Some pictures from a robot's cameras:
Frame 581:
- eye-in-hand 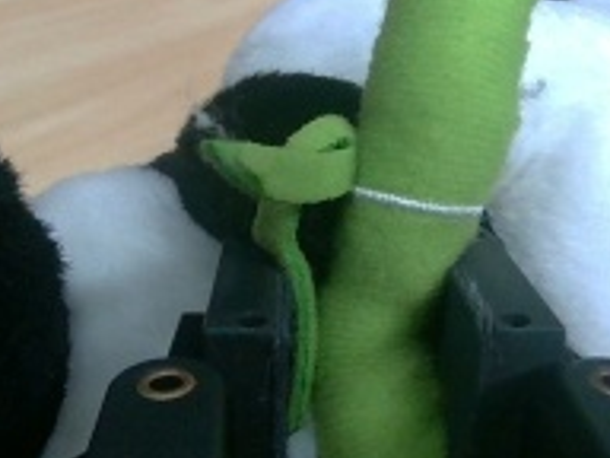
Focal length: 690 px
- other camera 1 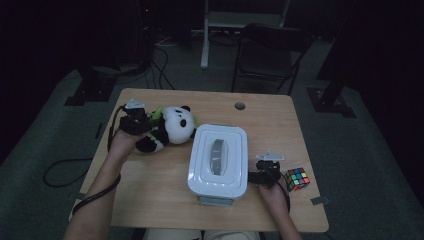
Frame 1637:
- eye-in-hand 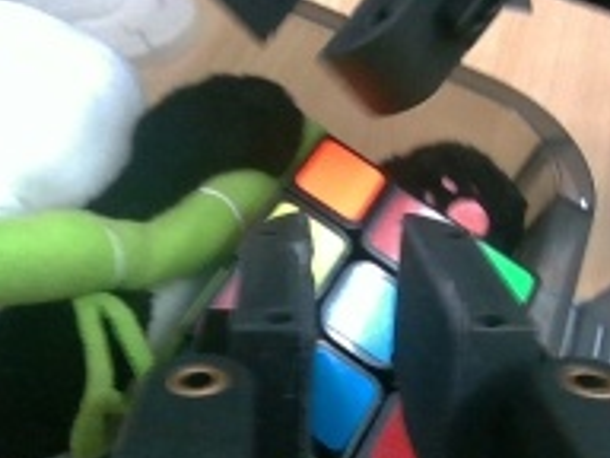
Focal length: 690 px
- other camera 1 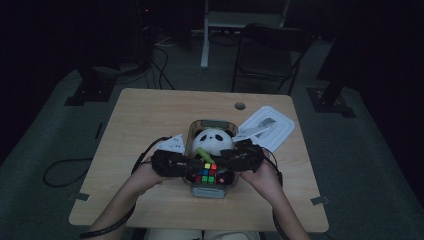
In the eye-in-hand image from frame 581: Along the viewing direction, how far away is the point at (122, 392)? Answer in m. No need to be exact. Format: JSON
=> {"result_m": 0.07}
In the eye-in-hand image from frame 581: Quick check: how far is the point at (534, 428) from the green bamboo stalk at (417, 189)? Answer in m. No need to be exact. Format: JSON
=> {"result_m": 0.03}
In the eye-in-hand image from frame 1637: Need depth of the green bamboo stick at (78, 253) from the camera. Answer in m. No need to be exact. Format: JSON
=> {"result_m": 0.14}
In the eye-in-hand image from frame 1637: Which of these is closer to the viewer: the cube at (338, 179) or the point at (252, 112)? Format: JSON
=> {"result": "cube at (338, 179)"}
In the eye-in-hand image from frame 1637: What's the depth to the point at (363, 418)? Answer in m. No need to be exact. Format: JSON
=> {"result_m": 0.11}
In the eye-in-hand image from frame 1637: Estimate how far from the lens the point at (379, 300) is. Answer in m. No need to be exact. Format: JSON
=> {"result_m": 0.13}
